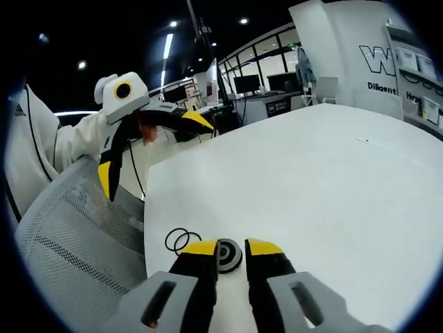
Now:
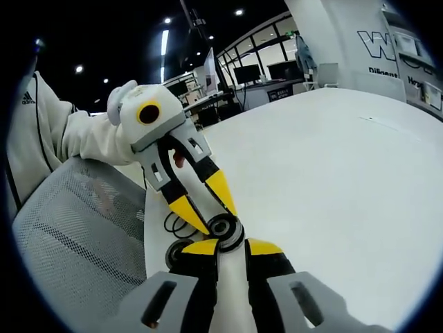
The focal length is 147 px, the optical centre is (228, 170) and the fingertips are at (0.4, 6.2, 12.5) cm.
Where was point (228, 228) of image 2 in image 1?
[229, 253]
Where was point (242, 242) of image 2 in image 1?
[241, 261]
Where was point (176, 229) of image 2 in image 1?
[177, 248]
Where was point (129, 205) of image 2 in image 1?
[128, 218]
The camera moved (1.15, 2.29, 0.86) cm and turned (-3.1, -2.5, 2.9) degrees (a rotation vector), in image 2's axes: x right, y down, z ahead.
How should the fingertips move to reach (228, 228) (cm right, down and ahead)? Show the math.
Match in image 1: (229, 253)
Lens distortion: too large to triangulate
Depth by eye: about 13.6 cm
Right of the camera: about 0.1 cm
Down from the camera: about 5.6 cm
From the fingertips = (right, down, depth) - fingertips = (0.1, 5.6, 13.6) - (0.4, 6.2, 12.5) = (-0.3, -0.6, 1.1) cm
Between the fingers? maybe
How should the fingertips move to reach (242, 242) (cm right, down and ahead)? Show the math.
Match in image 1: (241, 261)
Lens distortion: too large to triangulate
Depth by eye: about 13.7 cm
Right of the camera: about 1.4 cm
Down from the camera: about 7.3 cm
From the fingertips = (right, down, depth) - fingertips = (1.4, 7.3, 13.7) - (0.4, 6.2, 12.5) = (1.0, 1.1, 1.2) cm
Between the fingers? maybe
